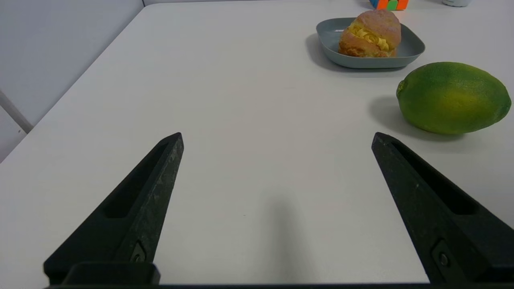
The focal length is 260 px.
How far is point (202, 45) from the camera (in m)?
0.402
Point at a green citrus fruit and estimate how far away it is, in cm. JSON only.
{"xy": [453, 98], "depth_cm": 20.8}
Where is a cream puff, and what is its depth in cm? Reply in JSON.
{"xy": [370, 33], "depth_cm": 30.6}
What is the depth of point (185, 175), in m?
0.221
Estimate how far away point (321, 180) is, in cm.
21.3
